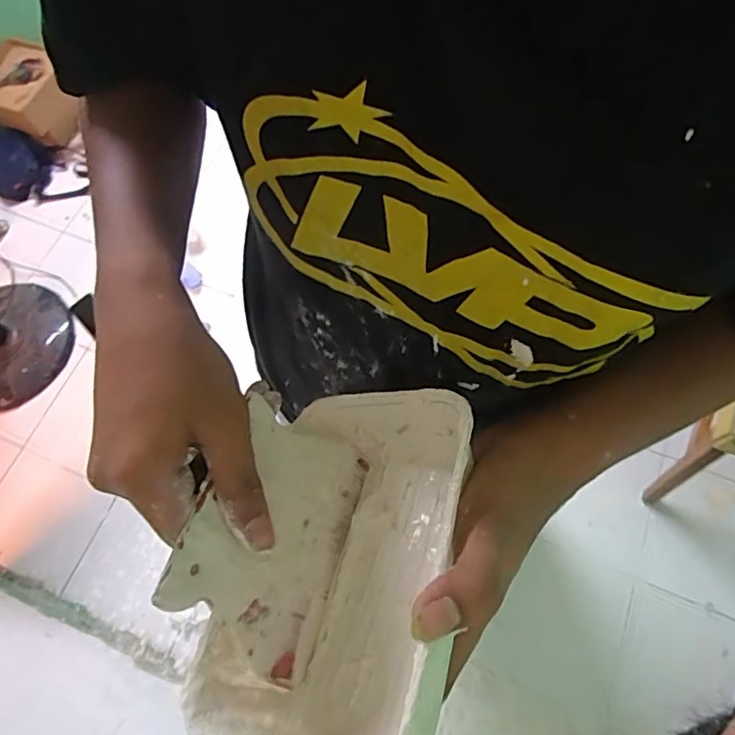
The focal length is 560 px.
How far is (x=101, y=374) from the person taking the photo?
0.266m

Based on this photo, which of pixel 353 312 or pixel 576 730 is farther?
pixel 576 730

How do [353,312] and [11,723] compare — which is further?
[11,723]

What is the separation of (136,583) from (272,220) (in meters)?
1.299

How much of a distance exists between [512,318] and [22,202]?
192.4cm

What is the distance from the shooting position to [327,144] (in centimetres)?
24.2

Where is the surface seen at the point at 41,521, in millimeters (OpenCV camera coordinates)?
(-813, 382, 1407)

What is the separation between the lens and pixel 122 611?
52.22 inches

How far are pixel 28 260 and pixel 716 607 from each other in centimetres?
200.9

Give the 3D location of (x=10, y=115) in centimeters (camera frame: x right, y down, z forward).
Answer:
(-109.2, -77.3, 166.8)

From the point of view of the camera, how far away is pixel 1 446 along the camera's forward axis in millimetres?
1490

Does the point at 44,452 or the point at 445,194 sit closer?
the point at 445,194

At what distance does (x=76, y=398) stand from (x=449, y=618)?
4.951ft

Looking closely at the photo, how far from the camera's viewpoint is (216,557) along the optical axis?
10.10 inches

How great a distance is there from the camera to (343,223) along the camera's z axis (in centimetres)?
27.2

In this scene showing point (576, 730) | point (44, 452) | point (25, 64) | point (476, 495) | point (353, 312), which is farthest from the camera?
point (25, 64)

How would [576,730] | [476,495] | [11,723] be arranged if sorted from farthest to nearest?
[576,730], [11,723], [476,495]

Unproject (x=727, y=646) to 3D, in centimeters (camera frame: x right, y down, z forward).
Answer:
(77.8, 59.9, 124.7)

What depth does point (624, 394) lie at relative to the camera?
290mm

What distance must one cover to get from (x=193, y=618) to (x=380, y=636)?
1.153 metres

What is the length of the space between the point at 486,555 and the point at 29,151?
79.62 inches

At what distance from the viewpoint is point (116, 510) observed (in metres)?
1.377

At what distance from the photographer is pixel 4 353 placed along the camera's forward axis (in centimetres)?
150.0
